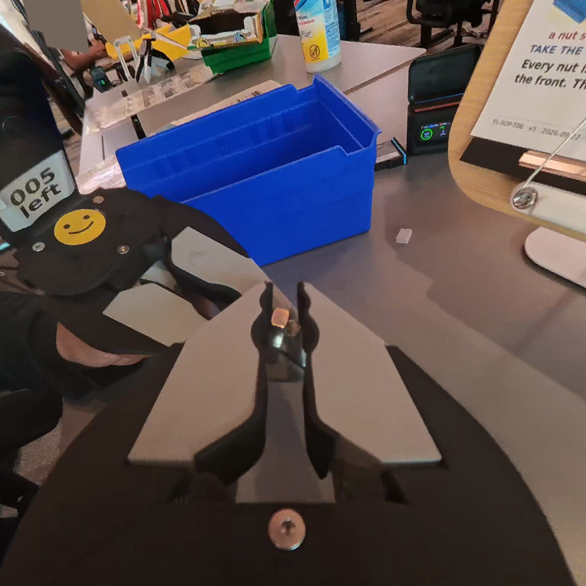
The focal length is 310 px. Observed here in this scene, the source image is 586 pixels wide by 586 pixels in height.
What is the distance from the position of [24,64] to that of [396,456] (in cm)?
17.1

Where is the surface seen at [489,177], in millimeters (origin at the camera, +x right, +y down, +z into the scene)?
(129, -75, 215)

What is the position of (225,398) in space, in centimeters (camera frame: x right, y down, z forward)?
(-1.7, 2.6, 7.5)

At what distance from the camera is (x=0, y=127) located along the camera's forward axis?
120 millimetres

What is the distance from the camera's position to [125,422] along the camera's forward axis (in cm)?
6.8

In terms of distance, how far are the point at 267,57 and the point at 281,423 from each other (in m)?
1.09

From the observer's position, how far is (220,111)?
1.355ft

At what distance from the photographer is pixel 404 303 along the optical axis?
0.881 feet

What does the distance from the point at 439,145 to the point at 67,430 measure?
50.2cm

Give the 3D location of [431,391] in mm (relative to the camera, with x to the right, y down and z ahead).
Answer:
(36, 26, 80)

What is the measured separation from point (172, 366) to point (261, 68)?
3.507 feet

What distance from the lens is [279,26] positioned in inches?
86.03

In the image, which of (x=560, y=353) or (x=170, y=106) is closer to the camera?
(x=560, y=353)

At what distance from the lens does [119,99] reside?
1199 millimetres

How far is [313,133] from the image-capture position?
0.45 meters

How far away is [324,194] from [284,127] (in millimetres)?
198

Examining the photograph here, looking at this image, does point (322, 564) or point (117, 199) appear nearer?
point (322, 564)

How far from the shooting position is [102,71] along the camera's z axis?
5.885 feet

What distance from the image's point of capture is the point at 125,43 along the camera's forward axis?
5.099ft

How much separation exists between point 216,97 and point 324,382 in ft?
3.18

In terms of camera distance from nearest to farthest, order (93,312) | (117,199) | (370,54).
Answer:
(93,312)
(117,199)
(370,54)

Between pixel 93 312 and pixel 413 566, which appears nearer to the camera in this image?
pixel 413 566

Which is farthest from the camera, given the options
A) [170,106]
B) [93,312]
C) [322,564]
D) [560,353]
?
[170,106]
